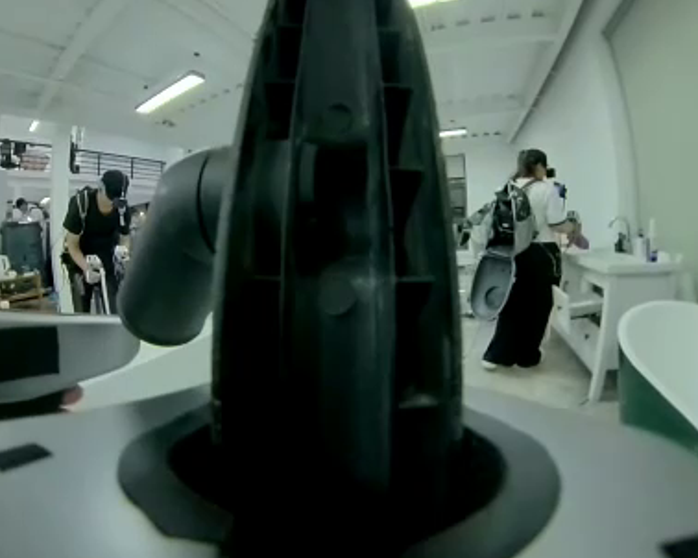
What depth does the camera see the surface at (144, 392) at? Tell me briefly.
In camera coordinates, the surface at (144, 392) has a depth of 902 mm.

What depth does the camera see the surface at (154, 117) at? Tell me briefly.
In camera coordinates, the surface at (154, 117) has a depth of 3197 mm.

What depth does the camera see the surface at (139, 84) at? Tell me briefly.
In camera coordinates, the surface at (139, 84) has a depth of 2308 mm.

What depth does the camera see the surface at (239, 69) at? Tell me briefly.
In camera coordinates, the surface at (239, 69) has a depth of 2443 mm.

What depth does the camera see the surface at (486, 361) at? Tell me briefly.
In camera coordinates, the surface at (486, 361) has a depth of 1883 mm.

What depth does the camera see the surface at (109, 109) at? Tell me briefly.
In camera coordinates, the surface at (109, 109) has a depth of 2677 mm.

